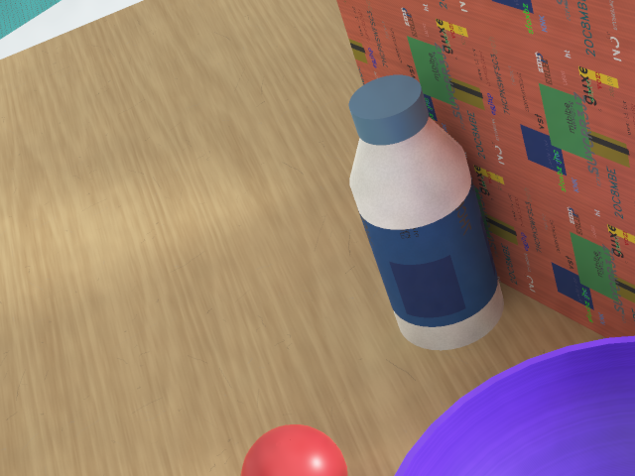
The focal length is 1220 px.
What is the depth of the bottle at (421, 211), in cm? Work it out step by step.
Actual size: about 4.9 cm
Edges: (365, 230), (475, 194)
Apparent size = sqrt((475 - 365)^2 + (230 - 194)^2) = 116 px
Depth = focal length * actual size / apparent size = 1220 * 4.9 / 116 = 51.5 cm
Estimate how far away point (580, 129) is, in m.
0.447
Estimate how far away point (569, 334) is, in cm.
53.2
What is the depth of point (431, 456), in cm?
44.5
